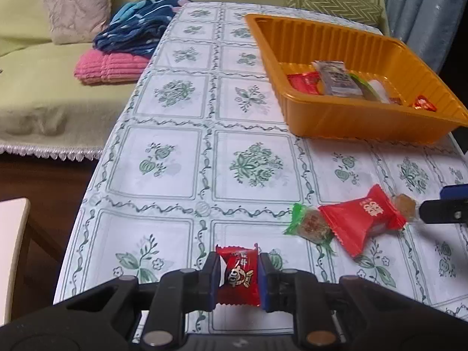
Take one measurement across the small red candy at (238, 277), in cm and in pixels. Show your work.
Physical span ≈ 3.2 cm
Endpoints: (237, 246), (239, 305)
Apparent span = sqrt((239 - 237)^2 + (305 - 246)^2) = 59 px
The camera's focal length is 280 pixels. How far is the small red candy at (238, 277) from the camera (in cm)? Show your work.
Distance from the camera = focal length * physical span / apparent span = 280 * 3.2 / 59 = 15.2 cm
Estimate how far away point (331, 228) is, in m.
0.199
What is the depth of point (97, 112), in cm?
89.7
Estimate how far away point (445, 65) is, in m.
0.989
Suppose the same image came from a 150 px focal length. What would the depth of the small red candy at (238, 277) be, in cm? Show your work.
Distance from the camera = focal length * physical span / apparent span = 150 * 3.2 / 59 = 8.1 cm
